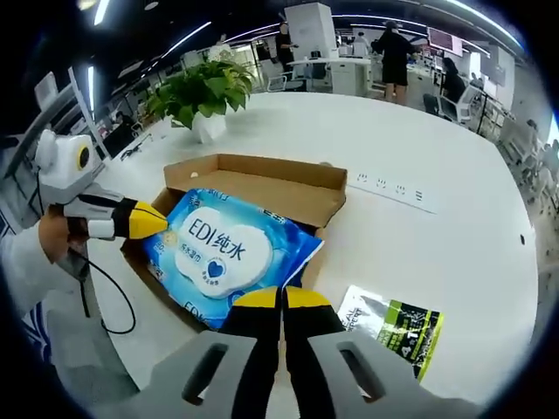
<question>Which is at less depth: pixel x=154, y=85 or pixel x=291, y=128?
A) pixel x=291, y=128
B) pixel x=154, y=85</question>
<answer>A) pixel x=291, y=128</answer>
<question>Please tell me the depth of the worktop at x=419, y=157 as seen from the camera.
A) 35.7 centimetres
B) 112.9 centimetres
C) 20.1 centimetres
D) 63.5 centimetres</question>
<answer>A) 35.7 centimetres</answer>
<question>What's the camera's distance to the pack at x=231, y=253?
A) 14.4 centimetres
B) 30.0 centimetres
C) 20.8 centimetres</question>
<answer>A) 14.4 centimetres</answer>
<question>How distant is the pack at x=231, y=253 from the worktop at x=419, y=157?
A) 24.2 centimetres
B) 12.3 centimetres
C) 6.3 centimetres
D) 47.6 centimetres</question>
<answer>D) 47.6 centimetres</answer>
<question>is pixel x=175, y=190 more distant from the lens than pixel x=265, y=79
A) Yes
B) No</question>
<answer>B) No</answer>
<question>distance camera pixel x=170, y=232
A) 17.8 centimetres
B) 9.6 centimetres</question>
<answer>A) 17.8 centimetres</answer>
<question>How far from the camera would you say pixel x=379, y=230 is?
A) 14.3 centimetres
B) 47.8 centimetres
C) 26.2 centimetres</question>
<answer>C) 26.2 centimetres</answer>
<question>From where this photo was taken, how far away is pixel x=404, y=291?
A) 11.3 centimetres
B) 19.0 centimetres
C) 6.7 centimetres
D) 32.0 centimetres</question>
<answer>B) 19.0 centimetres</answer>
